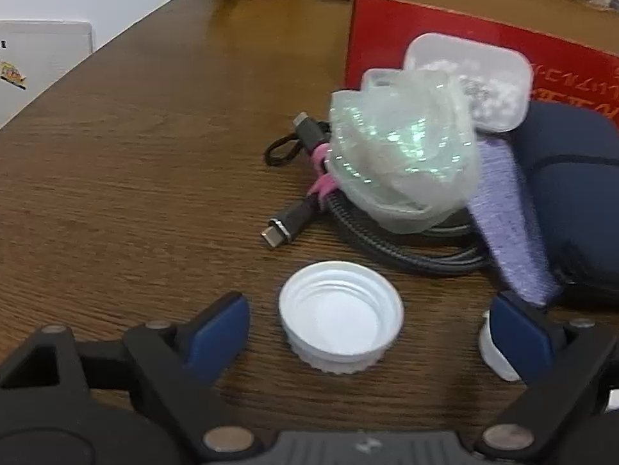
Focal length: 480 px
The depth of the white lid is 6 in.
